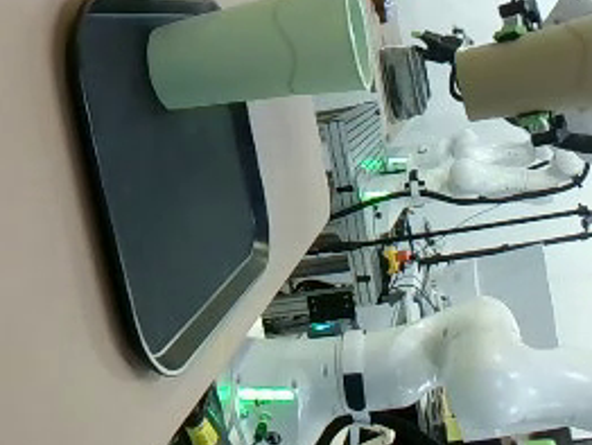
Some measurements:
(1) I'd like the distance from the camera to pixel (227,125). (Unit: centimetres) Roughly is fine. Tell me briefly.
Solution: From the viewpoint of this photo, pixel (227,125) is 80 cm away.
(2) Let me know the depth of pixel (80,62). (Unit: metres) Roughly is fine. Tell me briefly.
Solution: Pixel (80,62) is at a depth of 0.48 m.
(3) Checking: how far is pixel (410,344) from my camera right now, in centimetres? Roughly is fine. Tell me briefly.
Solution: From where the picture was taken, pixel (410,344) is about 106 cm away.
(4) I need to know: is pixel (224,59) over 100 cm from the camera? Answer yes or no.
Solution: No.
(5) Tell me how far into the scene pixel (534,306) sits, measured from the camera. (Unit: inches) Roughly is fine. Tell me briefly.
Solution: Pixel (534,306) lies at roughly 102 in from the camera.
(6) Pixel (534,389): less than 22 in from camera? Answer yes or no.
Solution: No.
